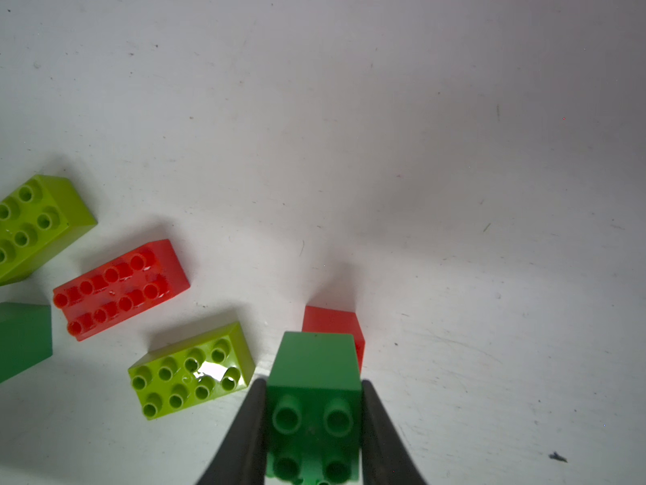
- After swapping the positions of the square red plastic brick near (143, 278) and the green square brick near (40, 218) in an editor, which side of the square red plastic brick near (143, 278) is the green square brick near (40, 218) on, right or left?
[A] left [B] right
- B
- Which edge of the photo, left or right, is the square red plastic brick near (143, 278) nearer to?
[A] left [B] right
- A
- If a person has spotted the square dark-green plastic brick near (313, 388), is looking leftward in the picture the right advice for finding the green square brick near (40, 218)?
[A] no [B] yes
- B
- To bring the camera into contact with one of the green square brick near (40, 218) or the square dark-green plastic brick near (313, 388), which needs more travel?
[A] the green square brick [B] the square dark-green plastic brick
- A
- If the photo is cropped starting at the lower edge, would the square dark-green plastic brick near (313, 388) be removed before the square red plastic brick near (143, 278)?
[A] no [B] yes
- B
